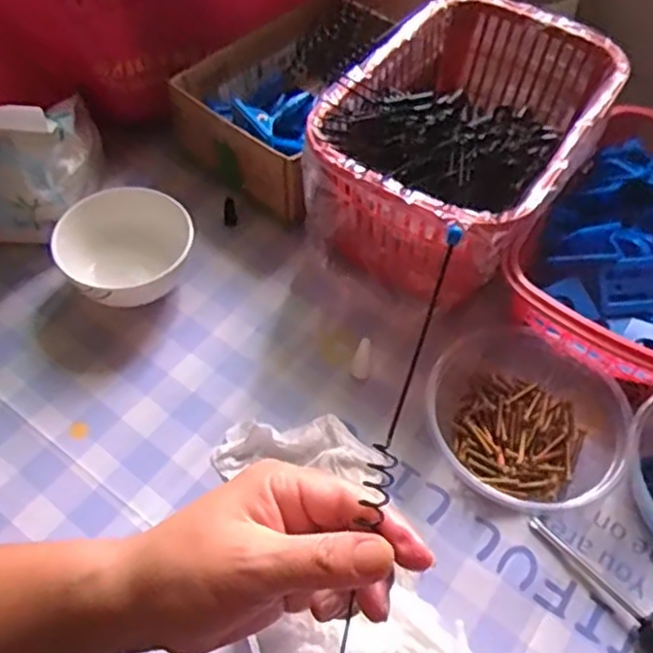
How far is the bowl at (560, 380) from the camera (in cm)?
41.1
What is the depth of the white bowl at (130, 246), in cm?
46.5
